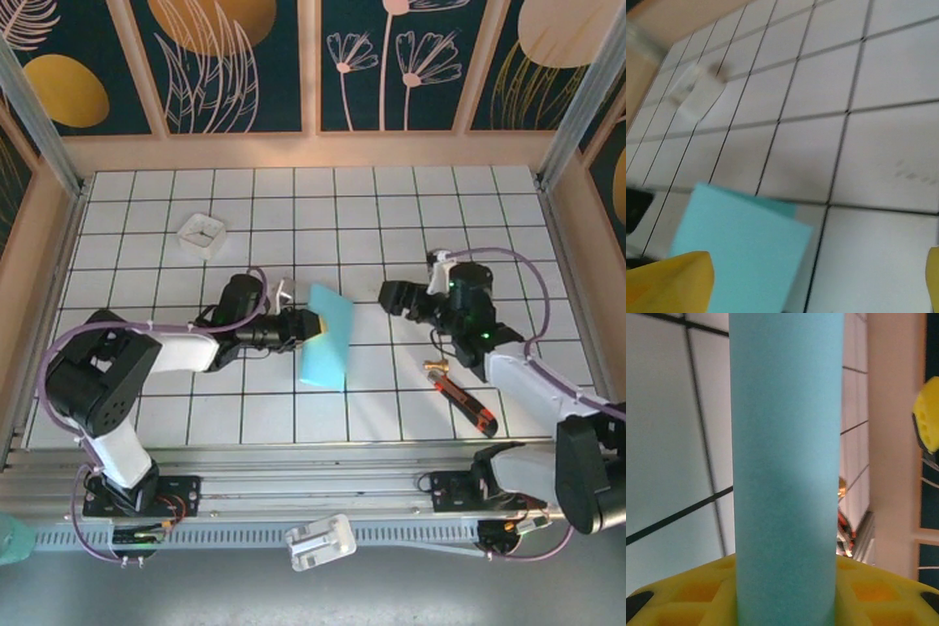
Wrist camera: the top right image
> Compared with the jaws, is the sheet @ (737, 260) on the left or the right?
From what I can see, left.
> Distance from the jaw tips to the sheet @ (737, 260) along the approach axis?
3.3 in or so.
